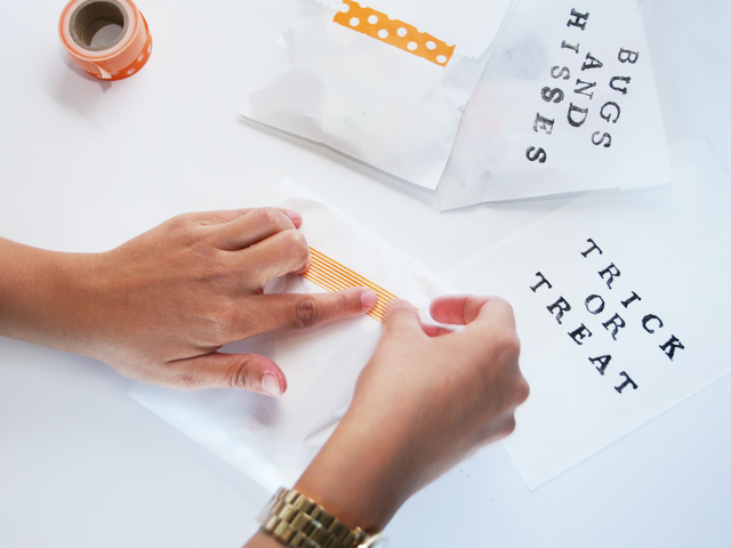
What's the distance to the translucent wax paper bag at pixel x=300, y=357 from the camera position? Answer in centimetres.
36.8 centimeters

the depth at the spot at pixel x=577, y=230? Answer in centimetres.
41.7 centimeters

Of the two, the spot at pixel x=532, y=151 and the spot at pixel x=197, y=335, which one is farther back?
the spot at pixel x=532, y=151

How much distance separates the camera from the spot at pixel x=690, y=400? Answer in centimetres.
40.5 centimeters

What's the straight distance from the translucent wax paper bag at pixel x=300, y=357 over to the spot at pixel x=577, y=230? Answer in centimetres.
19.6 centimeters

